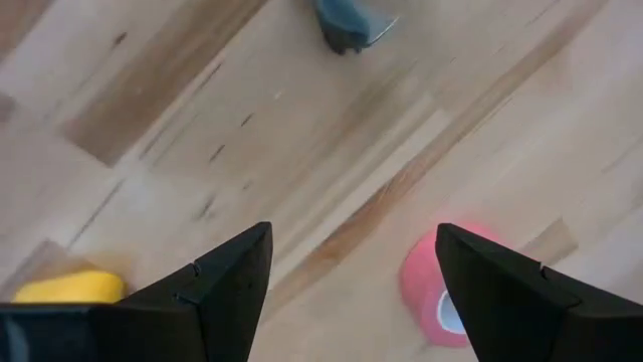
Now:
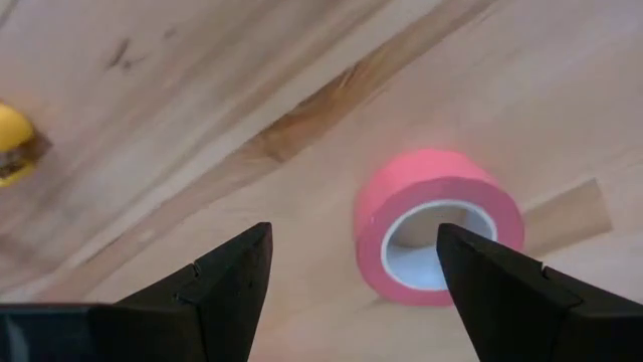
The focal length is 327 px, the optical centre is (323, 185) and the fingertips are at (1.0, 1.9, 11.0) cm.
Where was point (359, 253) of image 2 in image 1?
[418, 315]
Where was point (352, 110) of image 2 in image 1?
[391, 209]
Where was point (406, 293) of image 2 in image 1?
[454, 338]
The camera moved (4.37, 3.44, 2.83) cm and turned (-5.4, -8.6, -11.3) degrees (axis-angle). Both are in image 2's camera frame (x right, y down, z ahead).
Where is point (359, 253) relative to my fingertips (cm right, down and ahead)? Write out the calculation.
In image 1: (418, 315)
Lens distortion: small
Without the rotation = (418, 315) rotated by (5.4, 8.6, 11.3) degrees = (444, 307)
Disparity in x = 444 - 359 = 85 px
Pixels from centre = 444 - 323 = 121 px
Depth = (focal length * move right - pixels from centre * move ahead) / disparity = (327 * 4.37 - 121 * 2.83) / 85 = (1428.99 - 342.43) / 85 = 1086.56 / 85 = 12.8 cm
Right of the camera = (x - centre x) * depth / focal length = (359 - 323) * 12.8 / 327 = 1.4 cm
Down from the camera = (y - centre y) * depth / focal length = (253 - 185) * 12.8 / 327 = 2.7 cm
From the fingertips = (right, down, depth) - fingertips = (1.4, 2.7, 12.8) - (1.0, 1.9, 11.0) = (0.4, 0.8, 1.8) cm
If I closed now, would that point be between the fingertips? maybe
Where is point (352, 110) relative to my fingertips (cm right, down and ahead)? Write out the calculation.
In image 1: (391, 209)
Lens distortion: small
Without the rotation = (391, 209) rotated by (5.4, 8.6, 11.3) degrees = (440, 197)
Disparity in x = 440 - 352 = 88 px
Pixels from centre = 440 - 323 = 117 px
Depth = (focal length * move right - pixels from centre * move ahead) / disparity = (327 * 4.37 - 117 * 2.83) / 88 = (1428.99 - 331.11) / 88 = 1097.88 / 88 = 12.5 cm
Right of the camera = (x - centre x) * depth / focal length = (352 - 323) * 12.5 / 327 = 1.1 cm
Down from the camera = (y - centre y) * depth / focal length = (110 - 185) * 12.5 / 327 = -2.9 cm
From the fingertips = (right, down, depth) - fingertips = (1.1, -2.9, 12.5) - (1.0, 1.9, 11.0) = (0.1, -4.8, 1.5) cm
If I closed now, would that point be between the fingertips? no
